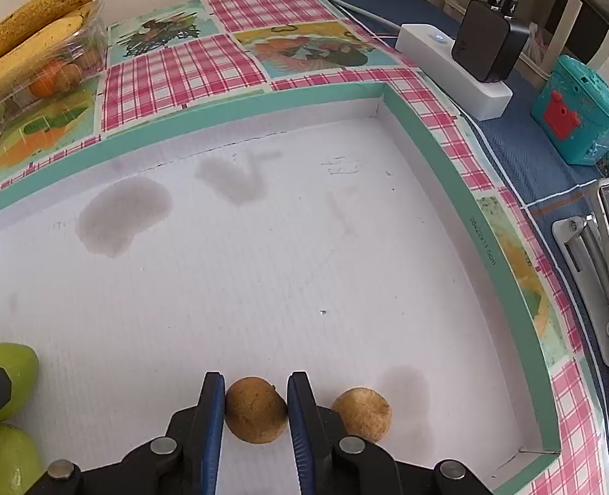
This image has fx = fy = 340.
the depth at the power strip at 452,68? ~23.7 cm.
Is the spot at pixel 123,30 set back farther from the camera than the small round brown fruit at 256,413? (yes/no) Yes.
Out of the spot at pixel 459,111 and the spot at pixel 392,31, which one is the farther away? The spot at pixel 392,31.
